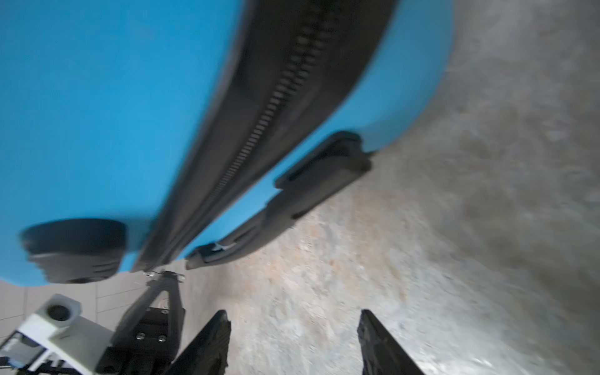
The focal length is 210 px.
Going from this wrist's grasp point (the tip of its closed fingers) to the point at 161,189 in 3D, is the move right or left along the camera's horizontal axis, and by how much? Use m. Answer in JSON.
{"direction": "left", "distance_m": 0.047}

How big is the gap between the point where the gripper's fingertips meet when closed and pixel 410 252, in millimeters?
85

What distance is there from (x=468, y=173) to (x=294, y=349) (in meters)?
0.202

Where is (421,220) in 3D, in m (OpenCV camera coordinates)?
(0.078, 0.011, 0.124)

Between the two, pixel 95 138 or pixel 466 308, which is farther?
pixel 466 308

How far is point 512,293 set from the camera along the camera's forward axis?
0.096 m

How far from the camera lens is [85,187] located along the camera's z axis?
6.6 centimetres

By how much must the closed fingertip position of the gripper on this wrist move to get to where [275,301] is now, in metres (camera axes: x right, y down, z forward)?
(-0.014, 0.053, 0.140)

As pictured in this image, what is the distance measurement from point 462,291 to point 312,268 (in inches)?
4.23

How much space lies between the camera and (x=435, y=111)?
117mm

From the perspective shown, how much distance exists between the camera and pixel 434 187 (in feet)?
0.389

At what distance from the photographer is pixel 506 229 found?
0.320 ft

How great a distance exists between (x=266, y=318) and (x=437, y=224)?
207 millimetres

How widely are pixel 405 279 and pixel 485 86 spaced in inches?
4.11

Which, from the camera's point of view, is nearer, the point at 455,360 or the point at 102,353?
the point at 455,360

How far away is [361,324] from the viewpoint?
0.088 metres

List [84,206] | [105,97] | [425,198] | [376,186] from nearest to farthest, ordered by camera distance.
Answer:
[105,97] → [84,206] → [425,198] → [376,186]

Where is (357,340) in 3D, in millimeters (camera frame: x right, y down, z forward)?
(51, 97, 157)

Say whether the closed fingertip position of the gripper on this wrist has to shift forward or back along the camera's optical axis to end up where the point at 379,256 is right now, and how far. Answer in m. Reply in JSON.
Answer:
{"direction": "forward", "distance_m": 0.049}

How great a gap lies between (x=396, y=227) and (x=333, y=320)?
91mm

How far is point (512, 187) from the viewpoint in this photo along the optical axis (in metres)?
0.096

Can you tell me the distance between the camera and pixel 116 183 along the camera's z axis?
0.069 meters

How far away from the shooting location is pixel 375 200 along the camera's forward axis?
14.5 centimetres

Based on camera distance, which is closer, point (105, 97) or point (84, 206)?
point (105, 97)

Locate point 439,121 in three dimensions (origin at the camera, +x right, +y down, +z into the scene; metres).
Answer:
(0.084, -0.042, 0.116)

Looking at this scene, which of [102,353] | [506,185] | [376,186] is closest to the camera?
[506,185]

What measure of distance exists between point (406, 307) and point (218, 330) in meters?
0.113
